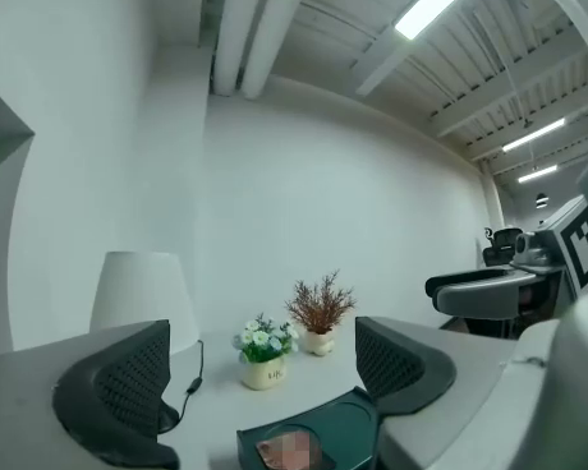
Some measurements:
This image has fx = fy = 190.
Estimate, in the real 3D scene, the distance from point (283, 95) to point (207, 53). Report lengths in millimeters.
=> About 713 millimeters, straight-line.
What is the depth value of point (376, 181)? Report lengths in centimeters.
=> Approximately 172.3 centimeters.
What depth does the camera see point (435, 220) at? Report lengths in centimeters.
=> 211.5 centimeters, roughly.
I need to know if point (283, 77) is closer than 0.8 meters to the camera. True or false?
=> False.
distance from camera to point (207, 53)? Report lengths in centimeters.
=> Looks like 94.6 centimeters.
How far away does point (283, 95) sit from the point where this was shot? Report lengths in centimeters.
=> The camera is 142.8 centimeters from point (283, 95).
